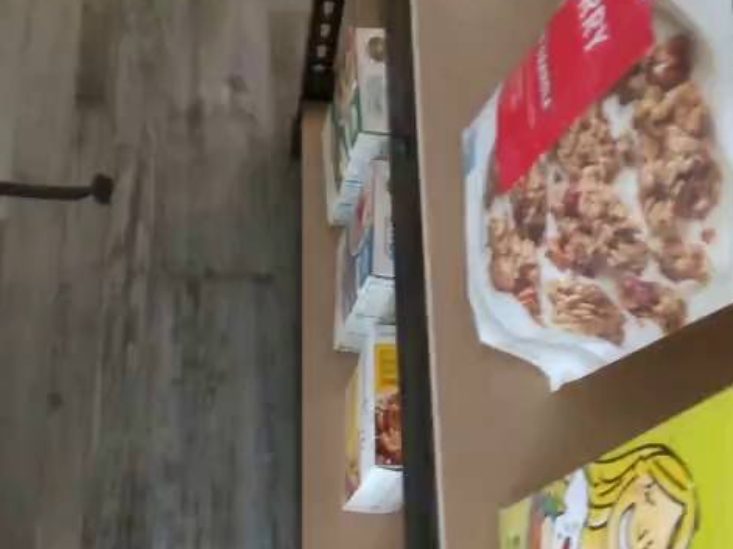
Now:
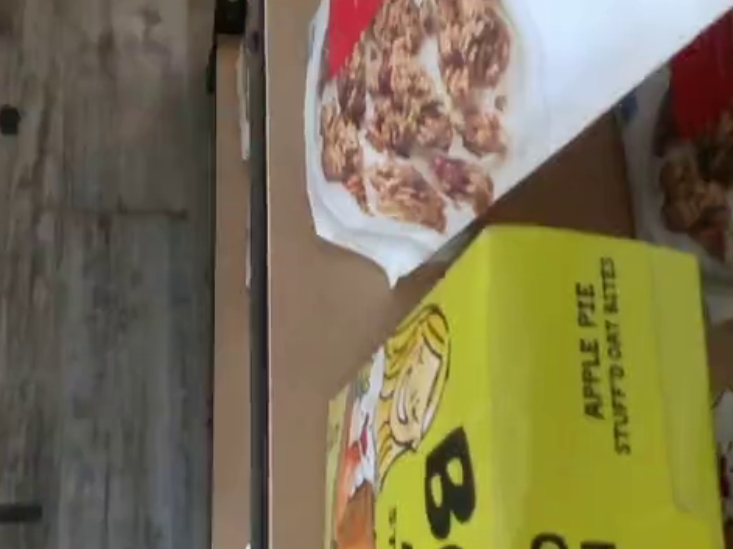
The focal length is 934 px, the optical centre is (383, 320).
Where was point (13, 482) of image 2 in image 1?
[106, 547]
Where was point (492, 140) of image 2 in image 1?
[694, 269]
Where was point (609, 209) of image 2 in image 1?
out of view
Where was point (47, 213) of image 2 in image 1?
[139, 279]
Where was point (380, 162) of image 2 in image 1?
[561, 279]
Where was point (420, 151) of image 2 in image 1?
[609, 272]
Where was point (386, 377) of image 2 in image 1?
[593, 505]
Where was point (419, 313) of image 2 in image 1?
[639, 448]
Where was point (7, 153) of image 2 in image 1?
[100, 221]
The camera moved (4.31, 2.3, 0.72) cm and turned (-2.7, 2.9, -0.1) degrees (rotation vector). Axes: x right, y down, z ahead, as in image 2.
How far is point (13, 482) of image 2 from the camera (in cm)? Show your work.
Same point in image 1: (106, 547)
Lens distortion: small
With the camera's turn undone = (106, 547) rotated by (2.7, -2.9, 0.1) degrees = (57, 504)
Disparity in x = 57 - 13 = 44 px
Pixels from centre = 57 - 383 = -326 px
Depth = (focal length · move right - pixels from centre · move ahead) / disparity = (934 · 4.31 - (-326) · 0.72) / 44 = (4025.54 - (-234.72)) / 44 = 4260.26 / 44 = 96.8 cm
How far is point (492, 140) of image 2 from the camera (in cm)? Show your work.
Same point in image 1: (694, 269)
Lens distortion: small
With the camera's turn undone = (694, 269) rotated by (2.7, -2.9, 0.1) degrees = (643, 226)
Disparity in x = 643 - 492 = 151 px
Pixels from centre = 643 - 383 = 260 px
Depth = (focal length · move right - pixels from centre · move ahead) / disparity = (934 · 4.31 - 260 · 0.72) / 151 = (4025.54 - 187.2) / 151 = 3838.34 / 151 = 25.4 cm
